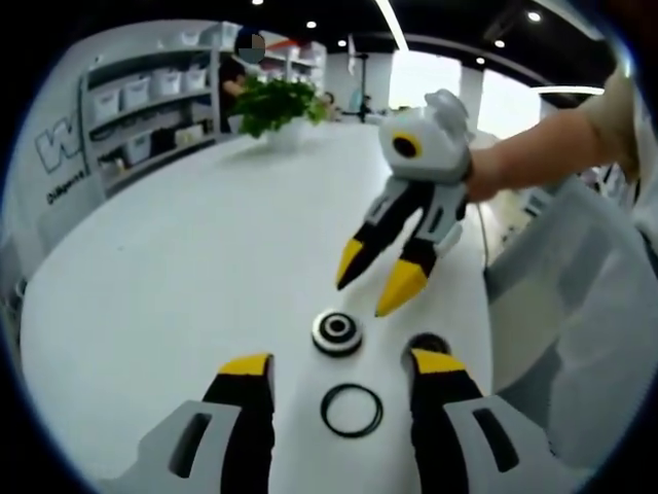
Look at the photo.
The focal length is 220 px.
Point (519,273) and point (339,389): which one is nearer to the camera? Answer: point (339,389)
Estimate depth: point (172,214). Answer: 36.6 cm
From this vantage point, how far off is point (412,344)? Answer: 16.2 cm
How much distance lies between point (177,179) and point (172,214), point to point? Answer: 30.0 cm
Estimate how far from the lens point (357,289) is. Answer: 23.3 cm
